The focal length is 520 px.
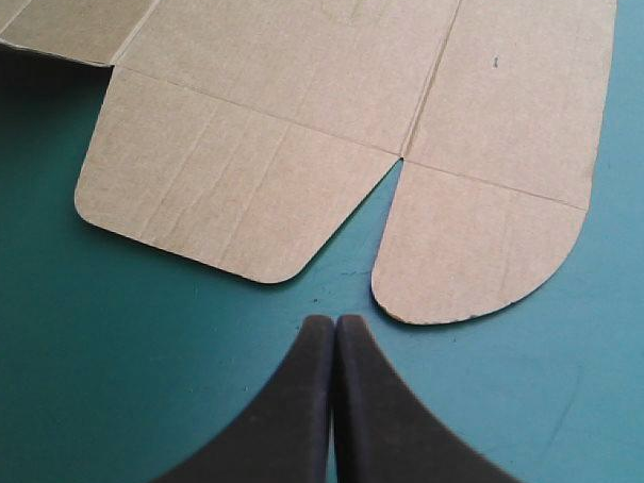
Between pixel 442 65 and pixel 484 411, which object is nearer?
pixel 484 411

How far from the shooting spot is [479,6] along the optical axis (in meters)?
0.32

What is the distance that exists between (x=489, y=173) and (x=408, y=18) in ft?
0.38

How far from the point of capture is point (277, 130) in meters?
0.28

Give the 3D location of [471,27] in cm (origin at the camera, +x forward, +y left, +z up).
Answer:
(31.4, -9.0, 13.0)

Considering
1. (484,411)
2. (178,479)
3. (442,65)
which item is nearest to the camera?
(178,479)

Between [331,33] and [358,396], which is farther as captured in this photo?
[331,33]

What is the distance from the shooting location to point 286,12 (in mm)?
317

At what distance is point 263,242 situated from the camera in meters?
0.25

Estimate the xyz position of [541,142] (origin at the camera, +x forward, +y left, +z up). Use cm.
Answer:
(27.8, -11.7, 5.3)

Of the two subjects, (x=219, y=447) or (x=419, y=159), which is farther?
(x=419, y=159)

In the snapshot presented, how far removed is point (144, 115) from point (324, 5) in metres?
0.13

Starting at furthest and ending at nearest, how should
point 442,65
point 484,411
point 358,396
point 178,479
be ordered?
point 442,65 > point 484,411 > point 358,396 > point 178,479

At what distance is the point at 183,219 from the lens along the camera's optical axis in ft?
0.82

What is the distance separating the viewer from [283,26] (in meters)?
0.31

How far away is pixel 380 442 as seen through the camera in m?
0.07

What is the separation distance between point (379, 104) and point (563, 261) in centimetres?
12.4

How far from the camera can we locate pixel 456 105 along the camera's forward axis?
0.944ft

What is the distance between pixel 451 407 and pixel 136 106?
8.56 inches

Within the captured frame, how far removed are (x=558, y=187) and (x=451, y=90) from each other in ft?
0.26

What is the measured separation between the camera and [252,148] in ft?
0.90

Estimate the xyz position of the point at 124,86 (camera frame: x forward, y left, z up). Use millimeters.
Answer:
(288, 109, 85)

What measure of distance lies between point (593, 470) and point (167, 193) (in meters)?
0.22
